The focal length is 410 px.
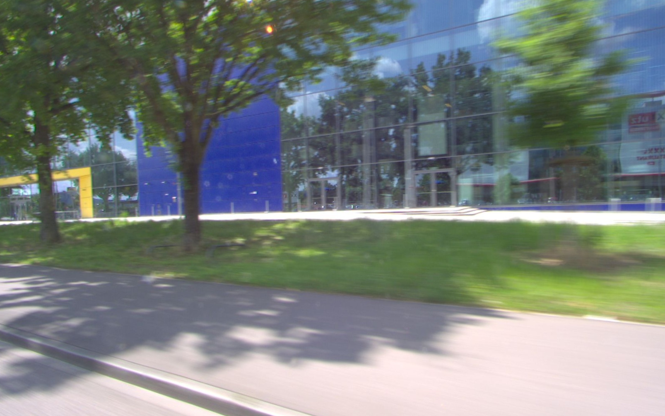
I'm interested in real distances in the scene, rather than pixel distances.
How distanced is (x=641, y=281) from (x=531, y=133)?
129 inches

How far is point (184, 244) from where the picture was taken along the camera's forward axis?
484 inches

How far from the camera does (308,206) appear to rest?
2968 centimetres

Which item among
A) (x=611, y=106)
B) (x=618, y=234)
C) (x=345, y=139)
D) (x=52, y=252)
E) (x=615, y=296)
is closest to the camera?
(x=615, y=296)

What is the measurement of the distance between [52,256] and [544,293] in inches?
512

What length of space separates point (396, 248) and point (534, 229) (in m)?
4.13

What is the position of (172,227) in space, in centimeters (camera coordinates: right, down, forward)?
(-686, 81, 1787)

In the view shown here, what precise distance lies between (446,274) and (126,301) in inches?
205

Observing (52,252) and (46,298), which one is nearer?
(46,298)

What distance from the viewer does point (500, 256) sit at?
25.3 feet

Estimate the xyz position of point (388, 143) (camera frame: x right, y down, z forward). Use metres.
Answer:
(5.83, -6.37, 41.89)

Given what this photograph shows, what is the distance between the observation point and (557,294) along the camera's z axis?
5.17 metres

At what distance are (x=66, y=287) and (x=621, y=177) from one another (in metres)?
23.2

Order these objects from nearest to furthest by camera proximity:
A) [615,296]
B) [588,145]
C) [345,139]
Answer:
[615,296] → [588,145] → [345,139]

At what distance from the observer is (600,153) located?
2038cm

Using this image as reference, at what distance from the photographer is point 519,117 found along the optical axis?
746 centimetres

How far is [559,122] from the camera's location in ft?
23.3

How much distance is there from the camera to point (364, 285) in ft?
21.3

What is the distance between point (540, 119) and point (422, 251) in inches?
134

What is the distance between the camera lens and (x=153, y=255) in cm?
1218

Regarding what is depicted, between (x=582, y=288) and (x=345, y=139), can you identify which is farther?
(x=345, y=139)

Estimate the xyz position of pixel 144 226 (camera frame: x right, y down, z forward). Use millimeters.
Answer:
(-8681, 848, 19314)

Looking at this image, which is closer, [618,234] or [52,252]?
[618,234]
